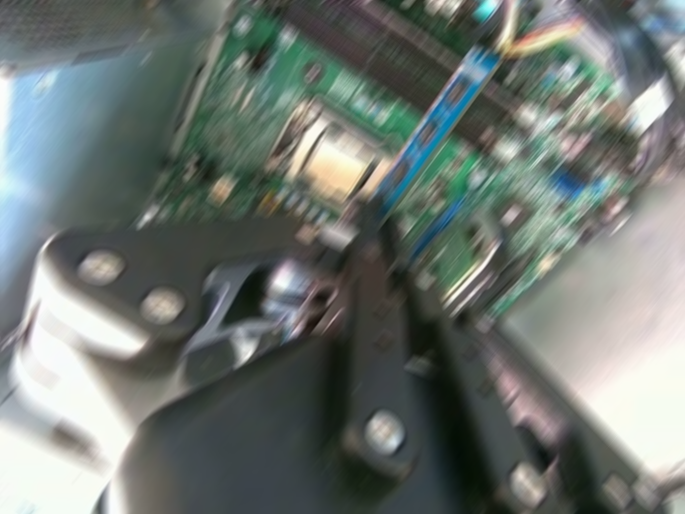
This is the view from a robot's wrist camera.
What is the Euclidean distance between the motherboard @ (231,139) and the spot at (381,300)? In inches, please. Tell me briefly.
7.6 inches or so.

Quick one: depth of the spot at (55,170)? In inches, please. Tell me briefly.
6.0 inches.

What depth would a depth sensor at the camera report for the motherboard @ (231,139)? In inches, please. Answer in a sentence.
I'd say 10.2 inches.

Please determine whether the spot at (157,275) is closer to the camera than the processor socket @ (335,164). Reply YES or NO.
YES

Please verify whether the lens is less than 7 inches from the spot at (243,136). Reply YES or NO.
NO

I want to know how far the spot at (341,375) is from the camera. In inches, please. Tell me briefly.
3.0 inches.

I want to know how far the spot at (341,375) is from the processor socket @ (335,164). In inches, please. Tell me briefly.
About 7.6 inches apart.

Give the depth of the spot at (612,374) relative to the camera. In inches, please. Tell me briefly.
Close to 8.2 inches.

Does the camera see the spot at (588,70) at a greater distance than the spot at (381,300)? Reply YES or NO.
YES

